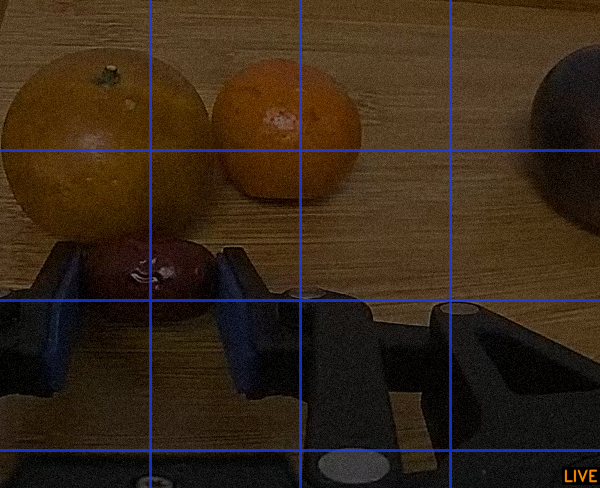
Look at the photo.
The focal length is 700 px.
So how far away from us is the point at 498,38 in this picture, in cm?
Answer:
28.7 cm
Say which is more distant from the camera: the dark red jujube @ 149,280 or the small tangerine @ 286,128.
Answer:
the small tangerine
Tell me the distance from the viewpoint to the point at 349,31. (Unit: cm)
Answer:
27.0 cm
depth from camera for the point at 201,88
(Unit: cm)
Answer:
23.2 cm
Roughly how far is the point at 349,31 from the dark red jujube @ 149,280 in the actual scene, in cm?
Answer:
16.6 cm
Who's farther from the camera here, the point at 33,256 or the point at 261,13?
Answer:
the point at 261,13
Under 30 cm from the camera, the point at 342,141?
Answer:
yes
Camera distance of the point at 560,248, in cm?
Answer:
21.2 cm
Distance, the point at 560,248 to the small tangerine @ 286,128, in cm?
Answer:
9.8 cm
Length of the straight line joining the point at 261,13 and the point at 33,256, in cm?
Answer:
14.5 cm
